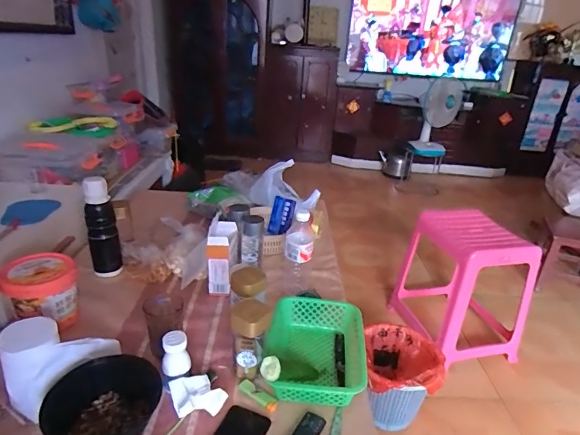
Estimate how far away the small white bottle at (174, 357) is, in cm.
68.3
